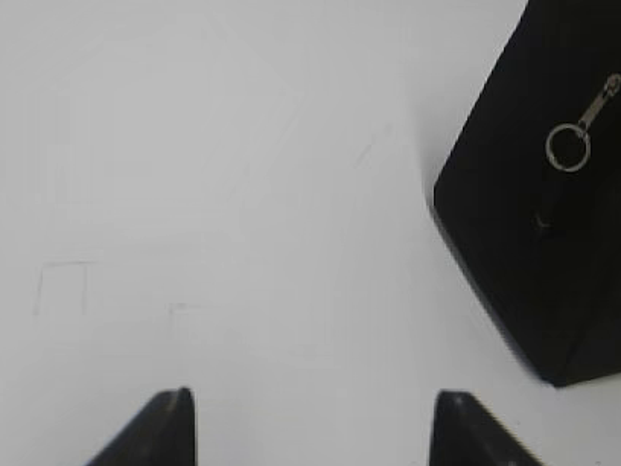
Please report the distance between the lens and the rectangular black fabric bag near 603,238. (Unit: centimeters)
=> ~34.7 centimeters
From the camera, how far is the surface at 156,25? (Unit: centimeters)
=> ~65.1 centimeters
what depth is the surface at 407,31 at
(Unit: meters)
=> ~0.666 meters
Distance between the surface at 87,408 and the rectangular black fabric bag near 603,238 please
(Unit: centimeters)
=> ~26.8 centimeters
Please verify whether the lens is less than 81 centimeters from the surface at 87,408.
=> yes
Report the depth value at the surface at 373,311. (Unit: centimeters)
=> ~44.3 centimeters
